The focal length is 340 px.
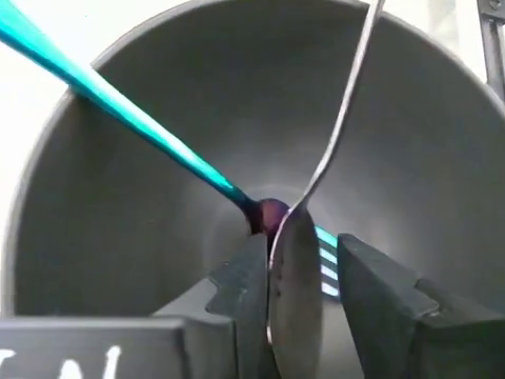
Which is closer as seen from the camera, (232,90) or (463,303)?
(463,303)

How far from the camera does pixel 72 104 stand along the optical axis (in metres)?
0.095

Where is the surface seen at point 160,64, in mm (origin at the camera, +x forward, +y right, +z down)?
(113, -30, -41)

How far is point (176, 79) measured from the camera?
0.399 feet

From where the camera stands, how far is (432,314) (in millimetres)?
58

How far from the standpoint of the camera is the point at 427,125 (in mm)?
132

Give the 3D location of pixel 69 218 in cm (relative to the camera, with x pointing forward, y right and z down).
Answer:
(10.5, -5.5, 0.9)

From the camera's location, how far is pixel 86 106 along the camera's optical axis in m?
0.099

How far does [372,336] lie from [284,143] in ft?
0.331

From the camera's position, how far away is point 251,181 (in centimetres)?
16.4

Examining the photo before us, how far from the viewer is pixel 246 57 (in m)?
0.128

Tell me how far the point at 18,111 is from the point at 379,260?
0.167 m

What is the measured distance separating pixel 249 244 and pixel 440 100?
0.091 metres

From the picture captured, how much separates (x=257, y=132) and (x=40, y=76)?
10.7 cm

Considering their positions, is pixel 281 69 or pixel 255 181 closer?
pixel 281 69

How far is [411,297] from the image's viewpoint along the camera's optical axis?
0.064 meters

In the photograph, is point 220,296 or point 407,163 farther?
point 407,163
